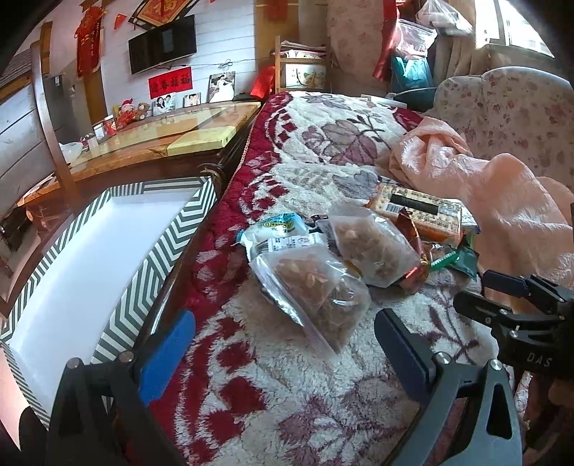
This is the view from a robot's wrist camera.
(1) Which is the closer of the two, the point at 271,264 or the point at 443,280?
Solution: point at 271,264
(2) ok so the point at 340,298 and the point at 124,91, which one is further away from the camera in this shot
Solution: point at 124,91
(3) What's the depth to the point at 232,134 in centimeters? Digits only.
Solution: 57.6
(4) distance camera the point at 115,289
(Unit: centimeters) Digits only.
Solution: 17.7
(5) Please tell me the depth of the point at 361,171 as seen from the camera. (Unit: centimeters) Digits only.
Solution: 37.7
